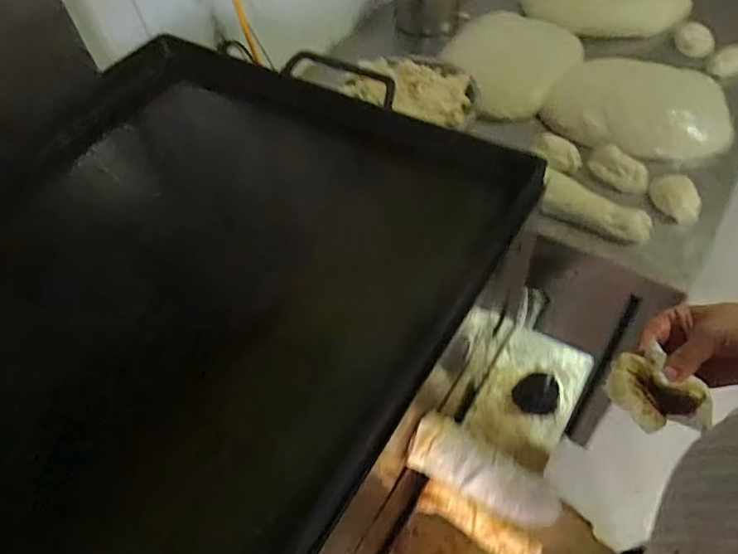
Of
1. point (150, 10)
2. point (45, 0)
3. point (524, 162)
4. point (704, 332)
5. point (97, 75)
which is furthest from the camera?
point (150, 10)

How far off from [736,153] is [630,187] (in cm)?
23.1

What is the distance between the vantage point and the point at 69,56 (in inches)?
28.84

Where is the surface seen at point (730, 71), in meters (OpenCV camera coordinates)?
(0.731, -0.414, 1.070)

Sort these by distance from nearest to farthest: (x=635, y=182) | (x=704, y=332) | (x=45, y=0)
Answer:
(x=704, y=332)
(x=45, y=0)
(x=635, y=182)

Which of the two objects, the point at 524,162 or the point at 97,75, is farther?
the point at 97,75

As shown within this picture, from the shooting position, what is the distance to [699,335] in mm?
432

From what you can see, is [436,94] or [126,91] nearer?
[126,91]

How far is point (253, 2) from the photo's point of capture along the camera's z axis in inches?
41.75

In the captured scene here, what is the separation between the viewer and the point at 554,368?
0.667 meters

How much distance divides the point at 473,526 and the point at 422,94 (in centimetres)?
65.2

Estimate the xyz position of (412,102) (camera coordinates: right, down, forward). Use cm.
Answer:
(7.2, -28.6, 88.4)

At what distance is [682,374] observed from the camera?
43.7cm

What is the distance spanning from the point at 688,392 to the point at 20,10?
0.842 metres

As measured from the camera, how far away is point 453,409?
2.053 ft

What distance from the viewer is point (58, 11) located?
0.695 m

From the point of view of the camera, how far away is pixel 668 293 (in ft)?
3.052

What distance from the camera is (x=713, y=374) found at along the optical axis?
1.426ft

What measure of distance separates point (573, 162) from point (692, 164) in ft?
0.625

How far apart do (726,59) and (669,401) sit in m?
0.950

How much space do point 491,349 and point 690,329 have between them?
0.285 meters

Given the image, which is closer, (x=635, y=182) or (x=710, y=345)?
(x=710, y=345)

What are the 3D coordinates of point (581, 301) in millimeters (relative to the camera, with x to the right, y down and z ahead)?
(372, 42, 931)
